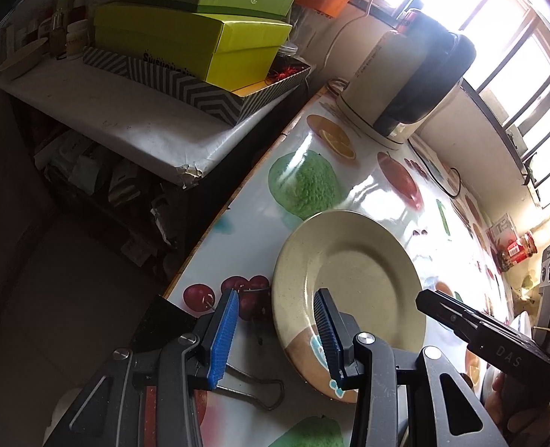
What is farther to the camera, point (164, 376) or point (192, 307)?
point (192, 307)

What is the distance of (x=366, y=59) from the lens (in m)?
0.281

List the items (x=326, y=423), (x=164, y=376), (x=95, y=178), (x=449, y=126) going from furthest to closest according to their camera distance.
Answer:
(x=449, y=126) → (x=95, y=178) → (x=326, y=423) → (x=164, y=376)

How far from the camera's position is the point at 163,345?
0.346ft

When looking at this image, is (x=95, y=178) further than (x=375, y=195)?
Yes

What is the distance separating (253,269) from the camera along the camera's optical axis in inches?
5.92

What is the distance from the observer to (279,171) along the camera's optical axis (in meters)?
0.204

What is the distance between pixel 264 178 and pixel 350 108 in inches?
9.34

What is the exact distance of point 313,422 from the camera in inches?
4.25

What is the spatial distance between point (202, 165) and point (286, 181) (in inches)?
2.89

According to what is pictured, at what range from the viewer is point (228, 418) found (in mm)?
96

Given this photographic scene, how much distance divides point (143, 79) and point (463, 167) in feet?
2.526

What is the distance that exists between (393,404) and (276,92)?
307mm

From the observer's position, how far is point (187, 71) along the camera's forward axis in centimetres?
18.8

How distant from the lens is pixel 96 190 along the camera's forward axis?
370 mm

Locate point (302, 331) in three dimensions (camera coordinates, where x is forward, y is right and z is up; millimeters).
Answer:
(126, 16, -64)

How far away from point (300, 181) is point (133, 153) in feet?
0.506

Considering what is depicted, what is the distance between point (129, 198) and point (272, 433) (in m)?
0.431

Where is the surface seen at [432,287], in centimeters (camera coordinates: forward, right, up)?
(21.3, 18.3, -7.2)

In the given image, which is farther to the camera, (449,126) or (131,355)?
(449,126)

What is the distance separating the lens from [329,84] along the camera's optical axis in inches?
15.43

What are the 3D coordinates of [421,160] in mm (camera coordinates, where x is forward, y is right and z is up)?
(394, 302, 135)

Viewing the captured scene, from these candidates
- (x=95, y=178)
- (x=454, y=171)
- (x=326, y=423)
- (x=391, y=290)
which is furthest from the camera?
(x=454, y=171)
